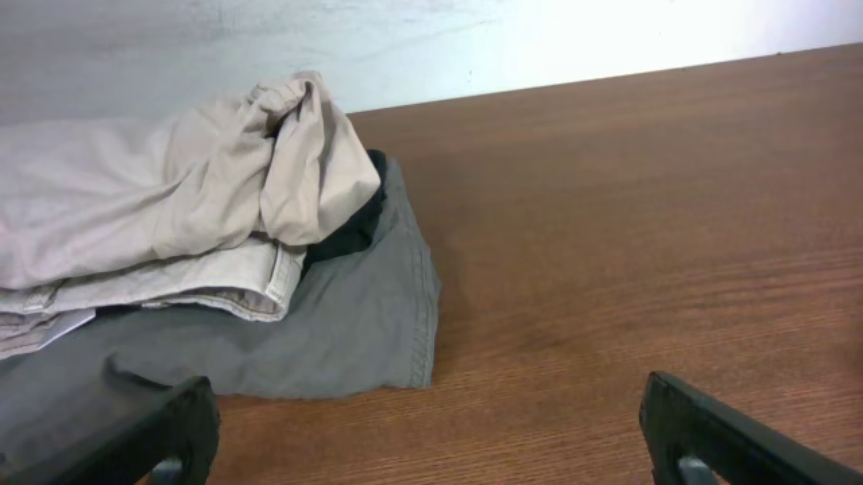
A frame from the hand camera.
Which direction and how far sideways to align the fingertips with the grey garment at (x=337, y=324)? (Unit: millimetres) 53 mm left.
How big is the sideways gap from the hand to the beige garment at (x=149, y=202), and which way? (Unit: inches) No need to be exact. 6 in left.
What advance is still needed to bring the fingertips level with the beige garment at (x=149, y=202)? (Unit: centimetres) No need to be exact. 15 cm.
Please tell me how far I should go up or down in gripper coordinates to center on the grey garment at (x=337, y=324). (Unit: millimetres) 75 mm down.
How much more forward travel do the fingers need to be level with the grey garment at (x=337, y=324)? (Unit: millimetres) 129 mm.
